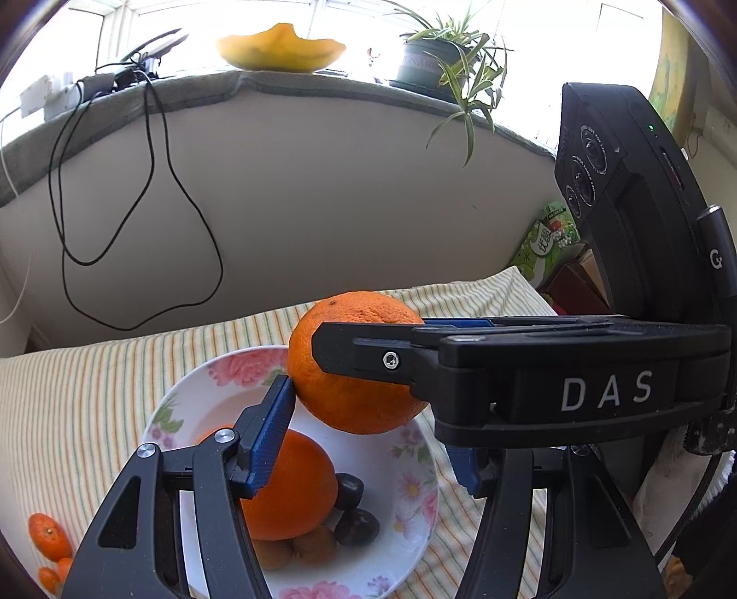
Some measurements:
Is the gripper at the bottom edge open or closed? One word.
Open

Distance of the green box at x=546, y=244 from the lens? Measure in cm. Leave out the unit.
61.5

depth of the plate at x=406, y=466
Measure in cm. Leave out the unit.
15.1

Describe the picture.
A black gripper marked DAS reaches in from the right with an orange fruit, above a floral white dish on a striped cloth, while another gripper's fingers extend from the bottom edge.

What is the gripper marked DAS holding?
It is holding a round orange fruit.

